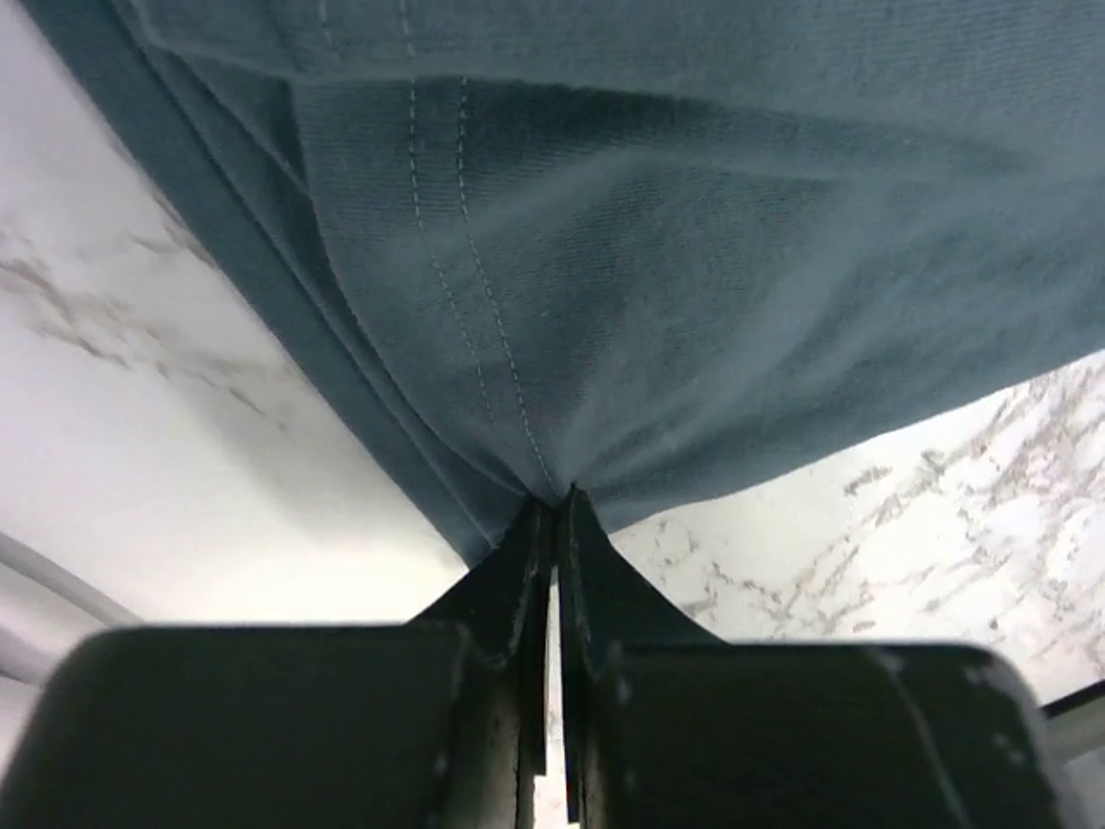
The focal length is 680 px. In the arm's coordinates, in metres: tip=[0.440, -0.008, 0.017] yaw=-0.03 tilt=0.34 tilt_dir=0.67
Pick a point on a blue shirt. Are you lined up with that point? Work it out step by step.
Blue shirt: at (691, 259)
Spot straight below the gripper: (549, 487)
Offset right in the picture ≈ 0.027 m
Offset up in the picture ≈ 0.053 m
Picture right, in the arm's axes = (cos(yaw), sin(yaw)) = (cos(-0.03), sin(-0.03)) = (1.000, -0.030)
Picture up, in the arm's axes = (-sin(yaw), cos(yaw)) = (0.030, 1.000)
Move = offset right × picture right + offset up × picture up = 0.027 × (1.000, -0.030) + 0.053 × (0.030, 1.000) = (0.029, 0.052) m
New position = tip + move = (0.440, -0.008) + (0.029, 0.052) = (0.469, 0.044) m
Distance to move = √(0.029² + 0.052²) = 0.060 m
Lined up (within 0.02 m)? 0.060 ≥ 0.02, so no
